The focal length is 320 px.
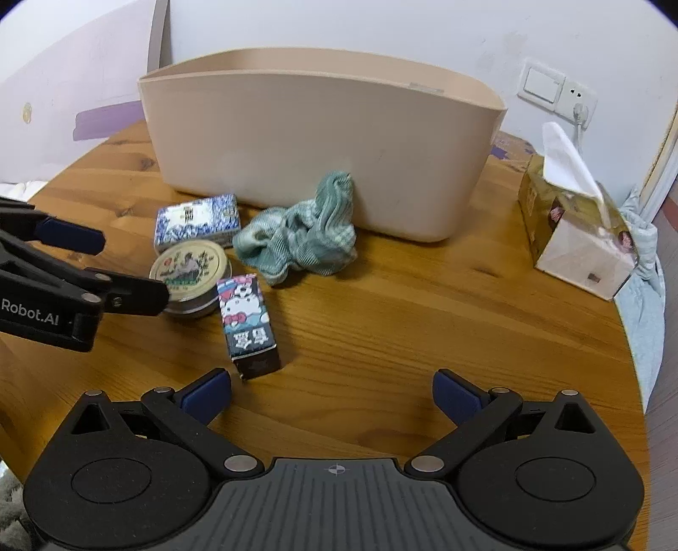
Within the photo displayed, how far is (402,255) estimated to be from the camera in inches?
9.04

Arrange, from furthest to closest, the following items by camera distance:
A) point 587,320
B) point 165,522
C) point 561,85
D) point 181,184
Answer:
point 561,85 > point 181,184 > point 587,320 > point 165,522

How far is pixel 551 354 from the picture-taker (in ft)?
0.59

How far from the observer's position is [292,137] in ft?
0.59

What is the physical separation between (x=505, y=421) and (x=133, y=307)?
0.15 m

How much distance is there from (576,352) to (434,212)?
150 mm

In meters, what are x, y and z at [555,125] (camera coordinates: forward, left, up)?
(0.237, -0.230, 0.183)

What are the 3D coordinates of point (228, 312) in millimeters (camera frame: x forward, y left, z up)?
(155, 56, -7)

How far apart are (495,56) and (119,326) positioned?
68.7 centimetres

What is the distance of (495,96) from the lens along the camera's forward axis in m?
0.20

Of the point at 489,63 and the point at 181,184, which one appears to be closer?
the point at 181,184

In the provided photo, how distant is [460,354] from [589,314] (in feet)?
0.49

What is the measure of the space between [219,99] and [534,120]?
2.003ft

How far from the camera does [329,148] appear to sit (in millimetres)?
181

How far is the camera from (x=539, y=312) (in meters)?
0.21

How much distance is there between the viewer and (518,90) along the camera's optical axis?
44.1cm

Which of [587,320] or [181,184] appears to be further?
[181,184]

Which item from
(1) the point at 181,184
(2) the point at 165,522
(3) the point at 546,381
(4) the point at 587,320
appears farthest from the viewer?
(1) the point at 181,184

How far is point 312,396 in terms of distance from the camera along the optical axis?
155 millimetres

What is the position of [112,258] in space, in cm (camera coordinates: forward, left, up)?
(20.6, 18.1, 3.2)

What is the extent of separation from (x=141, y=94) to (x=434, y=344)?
290 millimetres

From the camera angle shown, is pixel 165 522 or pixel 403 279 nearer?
pixel 165 522

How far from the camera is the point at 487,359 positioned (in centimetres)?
17.6
